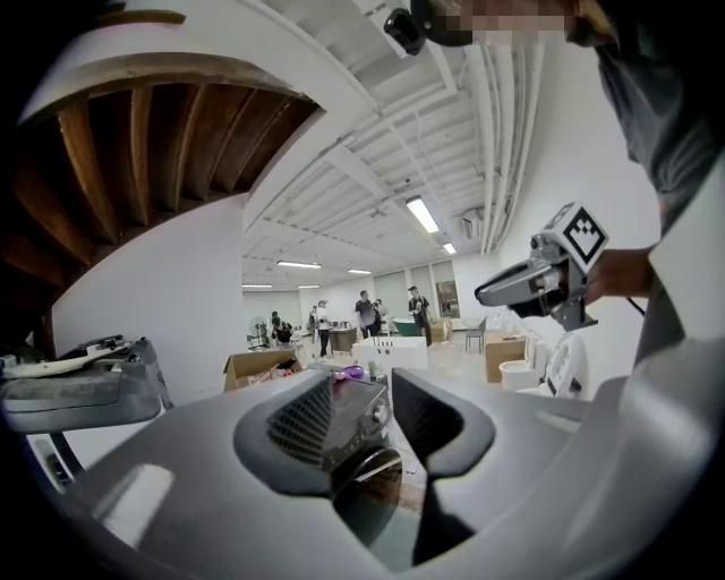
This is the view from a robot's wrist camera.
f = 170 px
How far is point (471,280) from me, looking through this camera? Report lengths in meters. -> 4.83
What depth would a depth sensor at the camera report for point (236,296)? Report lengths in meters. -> 1.41
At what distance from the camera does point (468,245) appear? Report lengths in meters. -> 4.51
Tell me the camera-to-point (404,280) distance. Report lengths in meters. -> 5.59
